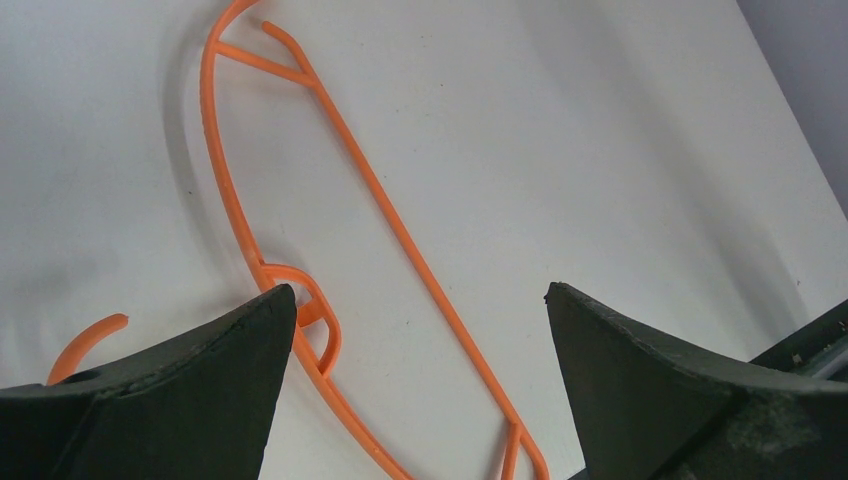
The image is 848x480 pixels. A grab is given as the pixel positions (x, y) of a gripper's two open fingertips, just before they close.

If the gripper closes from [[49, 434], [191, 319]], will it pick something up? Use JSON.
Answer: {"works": false, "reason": "slips"}

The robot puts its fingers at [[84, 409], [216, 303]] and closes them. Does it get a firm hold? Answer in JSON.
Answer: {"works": false, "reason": "slips"}

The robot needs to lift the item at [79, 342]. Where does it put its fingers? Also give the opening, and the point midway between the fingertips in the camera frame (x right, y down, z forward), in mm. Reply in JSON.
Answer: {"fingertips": [[76, 314], [117, 371]], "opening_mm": 30, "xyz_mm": [-141, 43, 182]}

